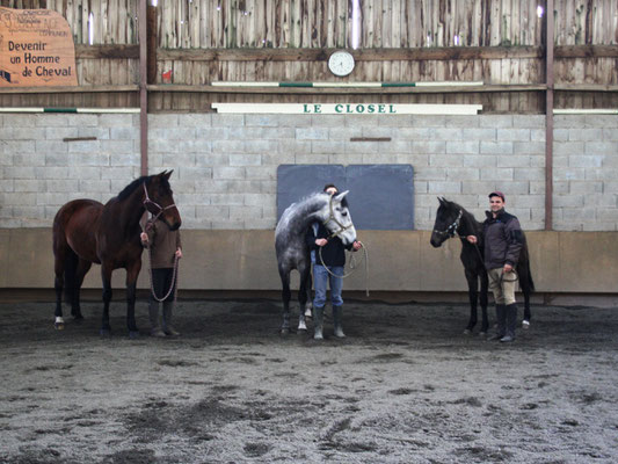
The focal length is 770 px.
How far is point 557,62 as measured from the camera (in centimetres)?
1214

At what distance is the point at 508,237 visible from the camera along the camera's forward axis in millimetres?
8322

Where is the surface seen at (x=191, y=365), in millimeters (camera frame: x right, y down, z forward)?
(-1066, 1220, 7064)

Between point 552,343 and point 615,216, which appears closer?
point 552,343

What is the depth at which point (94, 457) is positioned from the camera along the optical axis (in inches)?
168

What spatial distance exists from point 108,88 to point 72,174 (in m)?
1.48

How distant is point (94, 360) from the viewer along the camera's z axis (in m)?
7.30

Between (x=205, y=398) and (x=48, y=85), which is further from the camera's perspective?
(x=48, y=85)

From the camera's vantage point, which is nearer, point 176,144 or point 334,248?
point 334,248

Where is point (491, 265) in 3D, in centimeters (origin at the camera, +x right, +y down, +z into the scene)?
(201, 36, 847)

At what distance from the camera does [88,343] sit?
329 inches

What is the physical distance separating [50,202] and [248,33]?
4.17 metres

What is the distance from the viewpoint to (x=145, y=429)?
4855mm

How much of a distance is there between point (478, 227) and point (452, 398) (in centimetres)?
379

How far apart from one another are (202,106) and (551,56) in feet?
18.2

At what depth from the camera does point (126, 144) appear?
12371 millimetres

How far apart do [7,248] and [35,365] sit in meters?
5.79

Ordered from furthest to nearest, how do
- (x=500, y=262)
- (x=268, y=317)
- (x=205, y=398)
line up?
(x=268, y=317), (x=500, y=262), (x=205, y=398)

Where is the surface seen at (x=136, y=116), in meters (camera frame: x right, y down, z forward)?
(-2.75, -1.84, 12.38)

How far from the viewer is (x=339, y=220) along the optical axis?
840 centimetres

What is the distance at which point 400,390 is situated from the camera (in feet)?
19.7

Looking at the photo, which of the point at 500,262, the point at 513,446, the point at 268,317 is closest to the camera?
the point at 513,446

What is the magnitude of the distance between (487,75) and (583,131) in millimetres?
1736
